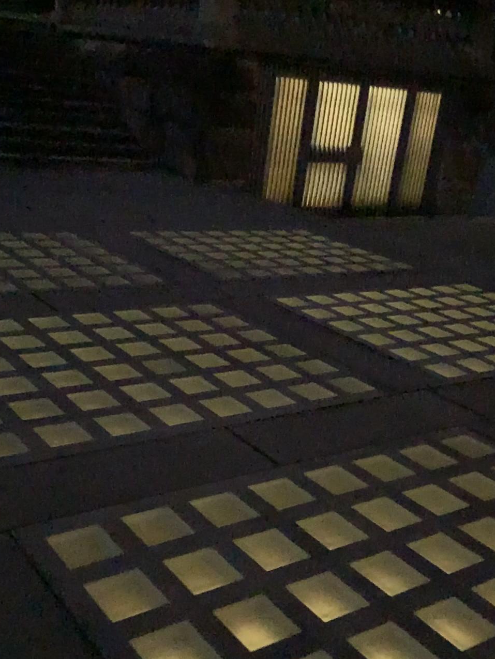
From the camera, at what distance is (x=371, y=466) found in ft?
10.9

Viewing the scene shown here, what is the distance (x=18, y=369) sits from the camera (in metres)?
3.78

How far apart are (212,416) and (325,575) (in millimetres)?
1159

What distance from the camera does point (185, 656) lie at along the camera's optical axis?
6.96ft

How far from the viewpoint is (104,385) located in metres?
3.74

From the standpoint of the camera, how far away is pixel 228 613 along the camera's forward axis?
2313mm

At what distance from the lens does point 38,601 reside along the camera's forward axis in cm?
223

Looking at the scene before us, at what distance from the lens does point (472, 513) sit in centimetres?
308

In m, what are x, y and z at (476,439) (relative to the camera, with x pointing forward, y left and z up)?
(3.74, -1.03, -0.50)

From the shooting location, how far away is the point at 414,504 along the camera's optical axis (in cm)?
307

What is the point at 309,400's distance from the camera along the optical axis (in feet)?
12.8

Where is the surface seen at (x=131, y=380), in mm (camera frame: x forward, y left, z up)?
(3830, 545, -244)

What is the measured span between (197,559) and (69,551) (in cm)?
39

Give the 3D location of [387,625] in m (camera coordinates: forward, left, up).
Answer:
(2.35, -0.40, -0.85)
